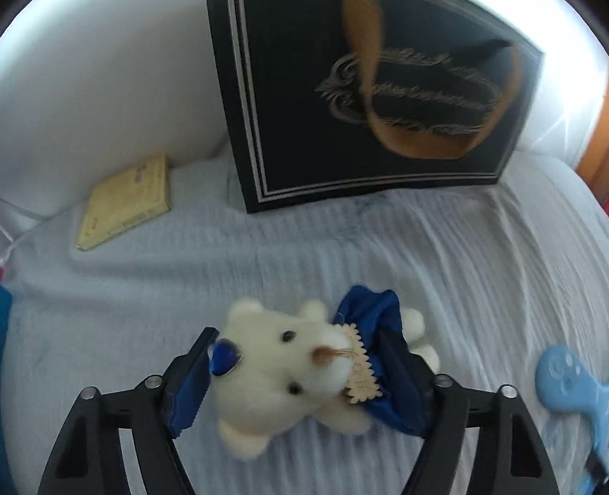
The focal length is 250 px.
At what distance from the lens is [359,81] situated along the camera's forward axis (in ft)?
0.38

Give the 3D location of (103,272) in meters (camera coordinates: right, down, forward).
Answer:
(-0.157, 0.017, 0.148)

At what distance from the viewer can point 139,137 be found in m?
0.21

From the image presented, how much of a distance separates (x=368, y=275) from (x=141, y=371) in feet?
0.50

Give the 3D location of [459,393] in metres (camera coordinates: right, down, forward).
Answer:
(0.050, 0.046, 0.059)

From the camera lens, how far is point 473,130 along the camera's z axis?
0.483ft

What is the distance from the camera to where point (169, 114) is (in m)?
0.20

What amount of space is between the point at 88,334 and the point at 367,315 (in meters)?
0.18

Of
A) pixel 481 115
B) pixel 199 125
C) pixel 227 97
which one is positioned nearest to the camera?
pixel 227 97

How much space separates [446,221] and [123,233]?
268mm

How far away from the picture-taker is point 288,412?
0.240 ft

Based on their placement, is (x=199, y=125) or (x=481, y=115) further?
(x=199, y=125)

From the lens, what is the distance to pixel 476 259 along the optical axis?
15.6 centimetres

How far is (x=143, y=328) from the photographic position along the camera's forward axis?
0.13m

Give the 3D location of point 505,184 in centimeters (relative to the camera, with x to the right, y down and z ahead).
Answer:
(24.0, -8.0, 21.9)

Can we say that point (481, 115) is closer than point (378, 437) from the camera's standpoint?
No

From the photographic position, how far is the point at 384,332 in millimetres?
97

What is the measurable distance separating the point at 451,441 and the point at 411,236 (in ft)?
0.47

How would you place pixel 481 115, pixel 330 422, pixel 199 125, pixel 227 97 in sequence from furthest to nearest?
pixel 199 125 → pixel 481 115 → pixel 227 97 → pixel 330 422

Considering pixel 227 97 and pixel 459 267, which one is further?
pixel 459 267

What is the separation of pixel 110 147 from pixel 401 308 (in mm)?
317

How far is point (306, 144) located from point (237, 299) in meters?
0.10

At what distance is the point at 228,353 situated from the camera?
0.279 ft
